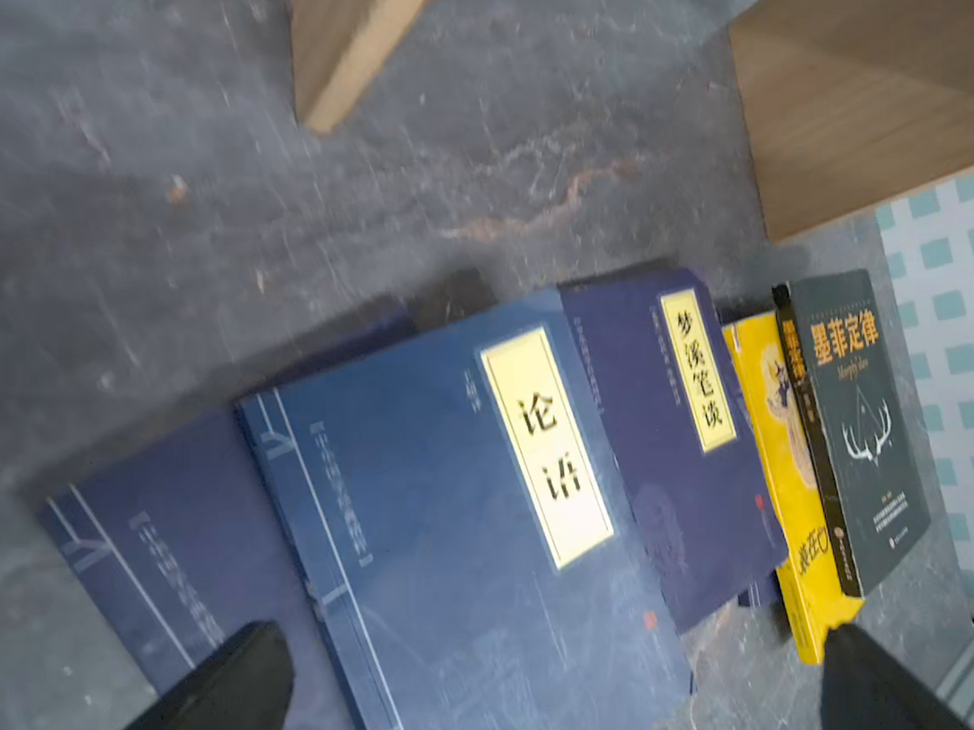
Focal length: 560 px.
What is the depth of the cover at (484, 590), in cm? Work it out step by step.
Actual size ~ 13.0 cm
Opposite edges: (331, 646), (637, 535)
Size in pixels = sqrt((637 - 331)**2 + (646 - 535)**2) = 326 px
Depth = focal length * actual size / size in pixels = 560 * 13.0 / 326 = 22.3 cm
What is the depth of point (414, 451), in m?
0.212
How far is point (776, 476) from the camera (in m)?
0.371
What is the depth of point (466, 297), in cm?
27.1
